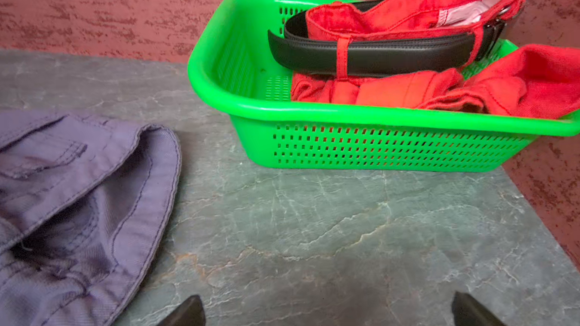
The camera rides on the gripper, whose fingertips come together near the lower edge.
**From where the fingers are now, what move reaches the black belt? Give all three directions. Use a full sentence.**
My fingers reach the black belt once I move 2.3 inches to the right, 2.7 inches up and 9.0 inches forward.

